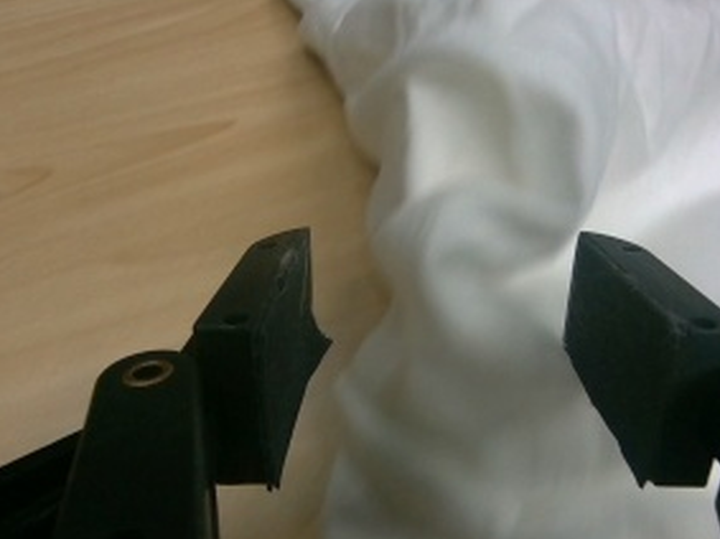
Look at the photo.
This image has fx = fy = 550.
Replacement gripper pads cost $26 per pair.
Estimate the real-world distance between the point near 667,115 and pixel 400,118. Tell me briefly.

It comes to 4.5 in.

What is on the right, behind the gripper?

It is a crumpled piece of white fabric.

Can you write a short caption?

An open black gripper hovers over rumpled white fabric on a wooden surface.

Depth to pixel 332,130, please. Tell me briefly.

It's about 9.1 in away.

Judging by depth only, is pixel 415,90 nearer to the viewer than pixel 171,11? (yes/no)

yes

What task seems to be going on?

The gripper seems to be getting ready to grasp or move some fabric.

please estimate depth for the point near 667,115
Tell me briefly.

It's 8.5 in away.

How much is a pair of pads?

A pair of pads costs $26.

